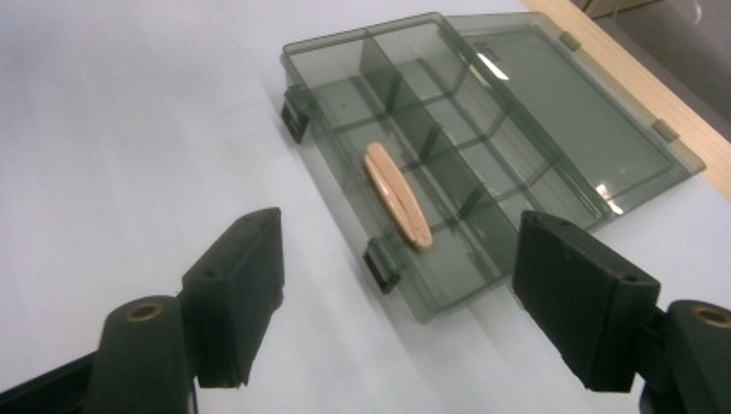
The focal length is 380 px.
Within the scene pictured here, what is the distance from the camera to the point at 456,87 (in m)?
0.30

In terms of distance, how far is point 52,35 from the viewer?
0.28 meters

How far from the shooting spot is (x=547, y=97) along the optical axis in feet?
1.02

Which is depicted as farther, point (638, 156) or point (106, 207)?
point (638, 156)

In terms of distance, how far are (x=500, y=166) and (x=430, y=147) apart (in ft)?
0.20

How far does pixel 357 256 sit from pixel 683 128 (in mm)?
329

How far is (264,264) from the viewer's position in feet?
0.28

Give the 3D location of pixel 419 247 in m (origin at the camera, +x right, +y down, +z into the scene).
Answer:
(0.033, 0.024, 0.226)

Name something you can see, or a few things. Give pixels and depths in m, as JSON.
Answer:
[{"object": "box latch", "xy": [380, 263], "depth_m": 0.201}]

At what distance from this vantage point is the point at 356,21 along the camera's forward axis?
13.12 inches

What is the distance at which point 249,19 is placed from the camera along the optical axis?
31.5cm

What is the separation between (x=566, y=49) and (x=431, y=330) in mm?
293

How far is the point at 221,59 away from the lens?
289 millimetres

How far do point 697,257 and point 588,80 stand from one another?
16.4 cm

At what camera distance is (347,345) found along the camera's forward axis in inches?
7.95

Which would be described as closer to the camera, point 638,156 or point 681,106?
point 638,156

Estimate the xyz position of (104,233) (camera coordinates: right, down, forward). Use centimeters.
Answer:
(-14.9, 1.5, 21.2)

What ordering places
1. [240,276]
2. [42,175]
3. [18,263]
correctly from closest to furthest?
[240,276] → [18,263] → [42,175]
